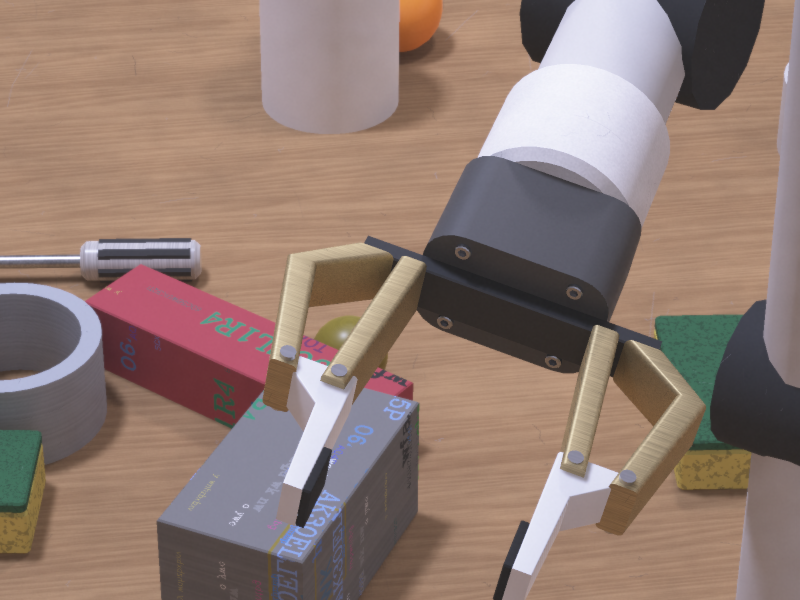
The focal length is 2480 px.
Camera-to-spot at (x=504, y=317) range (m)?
0.717 m
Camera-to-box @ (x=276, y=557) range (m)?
1.074 m
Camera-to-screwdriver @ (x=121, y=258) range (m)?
1.354 m
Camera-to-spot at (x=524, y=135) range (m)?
0.739 m
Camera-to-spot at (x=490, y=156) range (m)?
0.737 m
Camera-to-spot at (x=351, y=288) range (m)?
0.721 m
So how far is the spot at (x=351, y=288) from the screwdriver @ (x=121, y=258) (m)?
0.649 m
